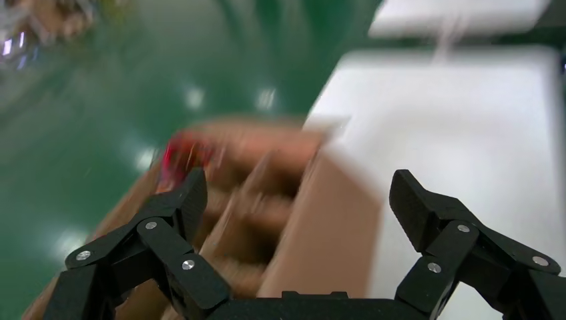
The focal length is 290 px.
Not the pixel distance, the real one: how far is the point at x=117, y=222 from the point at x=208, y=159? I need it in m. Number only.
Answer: 0.152
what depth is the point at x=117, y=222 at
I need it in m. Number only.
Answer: 0.401
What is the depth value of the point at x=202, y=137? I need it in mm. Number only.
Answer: 456
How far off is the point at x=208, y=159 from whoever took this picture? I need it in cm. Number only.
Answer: 44.3
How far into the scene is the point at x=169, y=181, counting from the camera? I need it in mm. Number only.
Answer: 444
